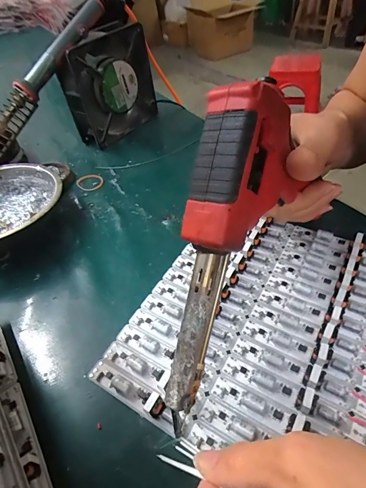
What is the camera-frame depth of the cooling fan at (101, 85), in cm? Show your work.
Edge pixels: (89, 39), (125, 135)
True size across the line of sight ≈ 13.6 cm
Apparent size = √((125 − 89)² + (135 − 39)²) = 103 px
Focal length ≈ 310 px
Depth = focal length × true size / apparent size = 310 × 13.6 / 103 = 40.9 cm
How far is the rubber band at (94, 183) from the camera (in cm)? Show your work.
Edge pixels: (75, 184), (104, 180)
True size across the line of sight ≈ 3.3 cm
Apparent size = √((104 − 75)² + (184 − 180)²) = 29 px
Depth = focal length × true size / apparent size = 310 × 3.3 / 29 = 35.3 cm
